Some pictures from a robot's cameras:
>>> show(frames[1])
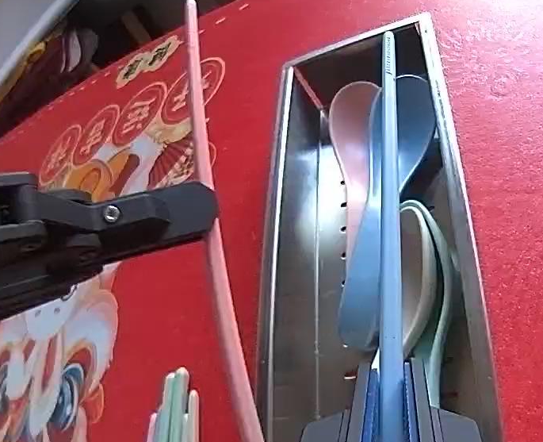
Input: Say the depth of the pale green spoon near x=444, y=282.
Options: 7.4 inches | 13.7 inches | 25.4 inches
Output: 7.4 inches
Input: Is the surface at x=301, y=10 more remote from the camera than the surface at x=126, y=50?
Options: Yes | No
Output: No
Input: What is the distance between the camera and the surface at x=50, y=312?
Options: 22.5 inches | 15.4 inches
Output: 15.4 inches
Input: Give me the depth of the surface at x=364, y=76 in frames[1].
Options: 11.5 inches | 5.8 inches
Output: 11.5 inches
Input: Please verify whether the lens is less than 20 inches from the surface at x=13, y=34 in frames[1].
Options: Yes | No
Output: No
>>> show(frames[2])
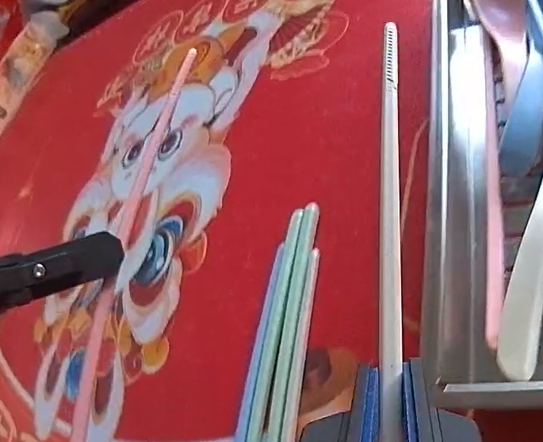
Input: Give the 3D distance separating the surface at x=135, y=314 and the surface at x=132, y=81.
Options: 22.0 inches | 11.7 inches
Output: 11.7 inches
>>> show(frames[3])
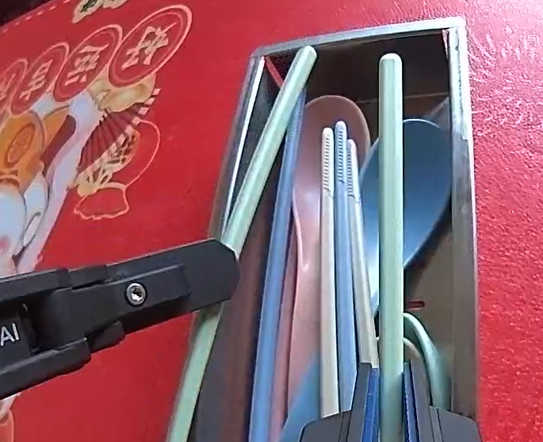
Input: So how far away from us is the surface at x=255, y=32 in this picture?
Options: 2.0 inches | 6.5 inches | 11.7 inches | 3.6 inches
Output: 11.7 inches
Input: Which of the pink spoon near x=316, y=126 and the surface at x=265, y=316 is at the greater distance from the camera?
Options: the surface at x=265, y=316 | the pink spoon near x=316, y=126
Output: the pink spoon near x=316, y=126
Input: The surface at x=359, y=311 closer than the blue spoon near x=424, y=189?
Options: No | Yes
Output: Yes
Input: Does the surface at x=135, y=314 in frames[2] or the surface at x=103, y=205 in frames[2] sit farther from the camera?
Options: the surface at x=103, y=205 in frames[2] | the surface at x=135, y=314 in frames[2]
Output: the surface at x=103, y=205 in frames[2]
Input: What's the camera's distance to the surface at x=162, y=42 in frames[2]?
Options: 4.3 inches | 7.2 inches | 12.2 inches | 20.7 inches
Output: 20.7 inches
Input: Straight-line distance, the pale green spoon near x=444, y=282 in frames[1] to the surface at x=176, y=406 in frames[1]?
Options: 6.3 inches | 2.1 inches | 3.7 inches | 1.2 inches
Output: 6.3 inches
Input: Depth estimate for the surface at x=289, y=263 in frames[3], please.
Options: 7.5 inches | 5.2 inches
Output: 7.5 inches
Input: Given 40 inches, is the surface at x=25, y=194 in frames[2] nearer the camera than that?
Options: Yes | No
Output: Yes
